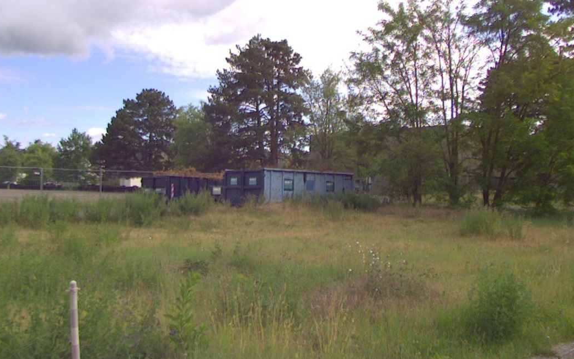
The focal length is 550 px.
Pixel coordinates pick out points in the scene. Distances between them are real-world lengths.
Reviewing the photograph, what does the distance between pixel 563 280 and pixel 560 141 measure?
15181mm

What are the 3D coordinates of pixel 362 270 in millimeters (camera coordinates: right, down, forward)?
(929, 1101, 6987)

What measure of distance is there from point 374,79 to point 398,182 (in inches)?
204

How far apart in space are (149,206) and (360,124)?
14.4 m

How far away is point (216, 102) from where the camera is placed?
60.0m

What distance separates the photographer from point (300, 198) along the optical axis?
931 inches

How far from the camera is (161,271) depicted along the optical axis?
7629 millimetres

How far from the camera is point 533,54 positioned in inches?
859

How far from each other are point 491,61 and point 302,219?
491 inches

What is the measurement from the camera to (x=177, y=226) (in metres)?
14.6

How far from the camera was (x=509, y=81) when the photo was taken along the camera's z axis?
70.4 feet

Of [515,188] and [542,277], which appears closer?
[542,277]

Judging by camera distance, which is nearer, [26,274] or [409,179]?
[26,274]

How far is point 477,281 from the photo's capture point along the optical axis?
7.93 m

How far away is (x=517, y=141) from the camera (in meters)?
21.6

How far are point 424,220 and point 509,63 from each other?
8421 mm

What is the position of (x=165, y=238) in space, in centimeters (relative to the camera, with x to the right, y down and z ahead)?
(-291, 135, 1280)

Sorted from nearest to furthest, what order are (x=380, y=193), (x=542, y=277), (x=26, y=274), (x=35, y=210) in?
(x=26, y=274)
(x=542, y=277)
(x=35, y=210)
(x=380, y=193)

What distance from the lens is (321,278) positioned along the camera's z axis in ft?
25.2

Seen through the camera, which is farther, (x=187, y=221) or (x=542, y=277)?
(x=187, y=221)

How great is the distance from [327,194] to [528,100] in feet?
28.3

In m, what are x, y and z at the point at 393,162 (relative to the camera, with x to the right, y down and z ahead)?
(4.46, -0.69, 24.01)

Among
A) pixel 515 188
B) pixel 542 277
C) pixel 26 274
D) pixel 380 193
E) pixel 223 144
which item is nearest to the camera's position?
pixel 26 274
